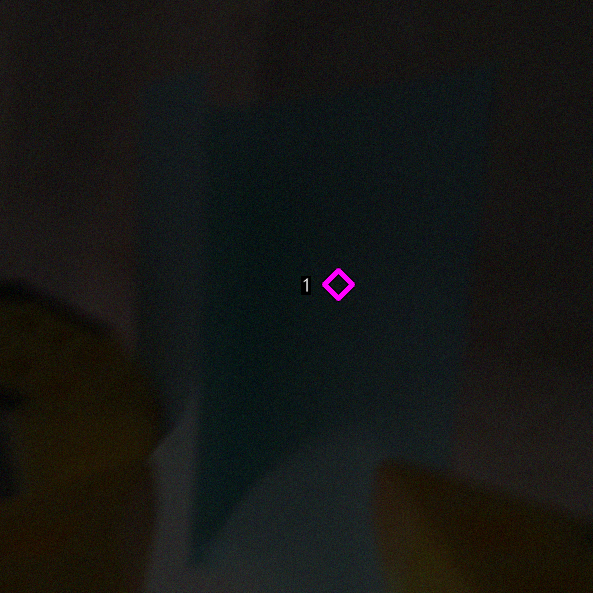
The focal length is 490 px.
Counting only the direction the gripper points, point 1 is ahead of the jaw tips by 2.8 in.
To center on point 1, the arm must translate right.
